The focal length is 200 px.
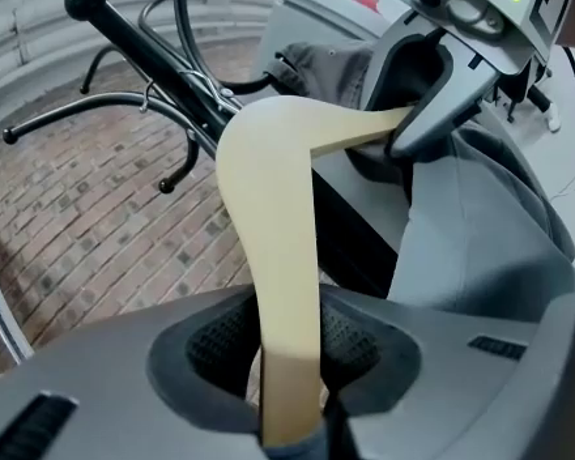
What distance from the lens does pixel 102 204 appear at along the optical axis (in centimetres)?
46.4

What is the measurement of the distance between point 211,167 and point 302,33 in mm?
537

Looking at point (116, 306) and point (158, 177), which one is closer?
point (116, 306)

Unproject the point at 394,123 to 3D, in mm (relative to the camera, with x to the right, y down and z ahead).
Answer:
(86, -81, 130)

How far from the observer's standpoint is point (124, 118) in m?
0.574

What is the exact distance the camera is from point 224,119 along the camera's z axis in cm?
14.0

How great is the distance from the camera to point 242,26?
1.131 m

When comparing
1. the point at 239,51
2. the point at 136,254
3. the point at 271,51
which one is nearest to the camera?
the point at 271,51

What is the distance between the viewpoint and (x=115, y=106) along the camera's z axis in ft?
1.864

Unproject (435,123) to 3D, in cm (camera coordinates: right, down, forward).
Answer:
(10.1, -6.7, 10.2)

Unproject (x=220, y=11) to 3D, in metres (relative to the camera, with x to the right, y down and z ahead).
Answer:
(-0.495, -1.570, 0.846)

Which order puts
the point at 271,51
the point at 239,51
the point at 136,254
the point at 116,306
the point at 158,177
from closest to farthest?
the point at 271,51 < the point at 116,306 < the point at 136,254 < the point at 158,177 < the point at 239,51

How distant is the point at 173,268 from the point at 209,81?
1.670ft

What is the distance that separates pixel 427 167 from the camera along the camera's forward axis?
13.3cm

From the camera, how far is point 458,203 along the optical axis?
11.2 cm

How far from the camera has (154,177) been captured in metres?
0.565

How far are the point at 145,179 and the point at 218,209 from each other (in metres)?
0.270

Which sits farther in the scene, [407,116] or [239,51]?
[239,51]

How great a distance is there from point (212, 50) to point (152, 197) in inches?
50.01

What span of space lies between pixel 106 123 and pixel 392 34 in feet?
3.116

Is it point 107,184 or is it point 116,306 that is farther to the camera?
point 107,184

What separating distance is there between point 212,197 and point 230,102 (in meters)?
0.532

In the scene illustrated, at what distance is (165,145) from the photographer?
0.616m
